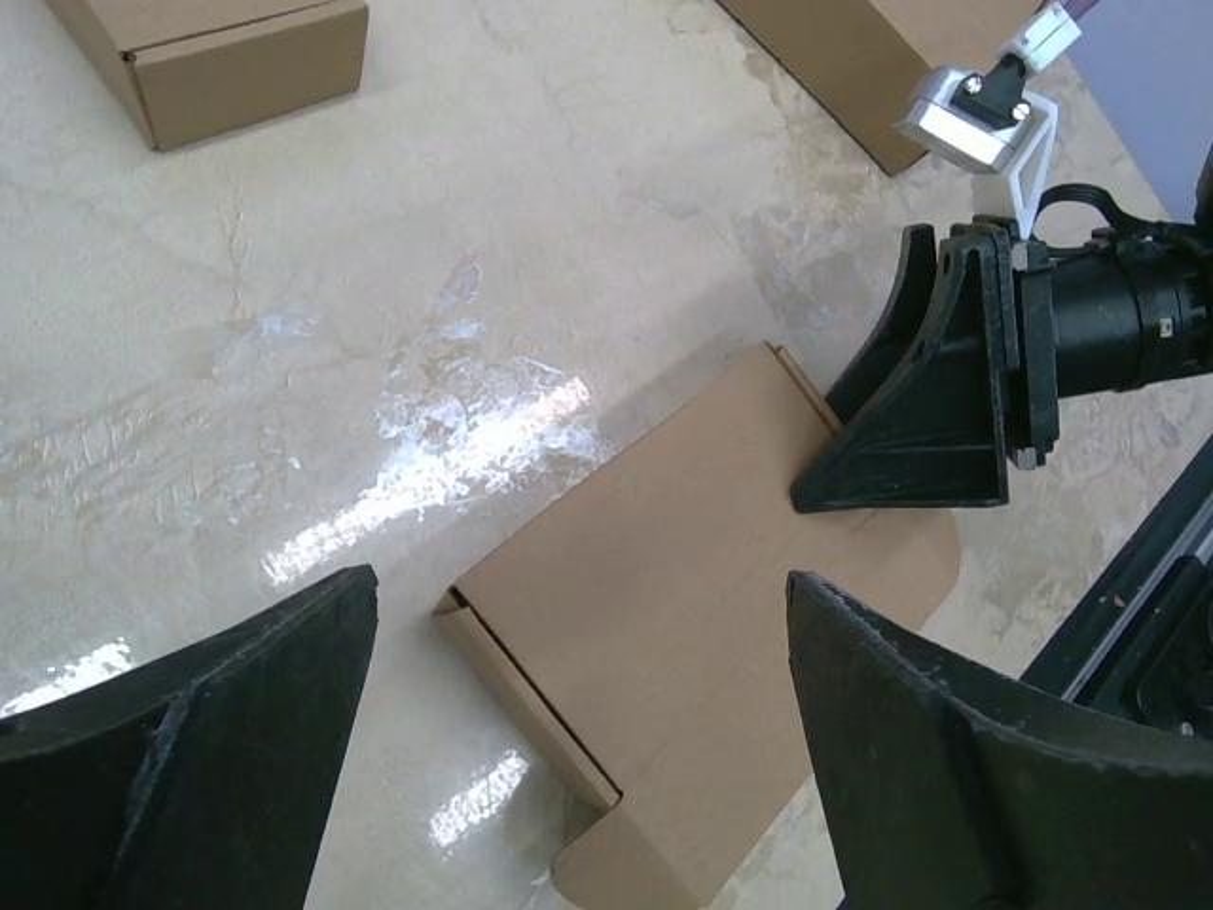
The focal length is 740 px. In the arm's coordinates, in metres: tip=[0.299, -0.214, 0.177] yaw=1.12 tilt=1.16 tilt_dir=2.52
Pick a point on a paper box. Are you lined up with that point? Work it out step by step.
Paper box: at (861, 55)
Spot straight below the gripper: (473, 622)
Offset right in the picture: about 0.203 m
Offset up in the picture: about 0.318 m
Picture right, in the arm's axes = (cos(yaw), sin(yaw)) = (cos(1.12), sin(1.12)) = (0.436, 0.900)
Picture up, in the arm's axes = (-sin(yaw), cos(yaw)) = (-0.900, 0.436)
Move = offset right * picture right + offset up * picture up = 0.203 * (0.436, 0.900) + 0.318 * (-0.900, 0.436) = (-0.198, 0.321) m
New position = tip + move = (0.299, -0.214) + (-0.198, 0.321) = (0.101, 0.107) m
Distance to move = sqrt((-0.198)^2 + 0.321^2) = 0.377 m
Lined up (within 0.02 m)? 0.377 >= 0.02, so no
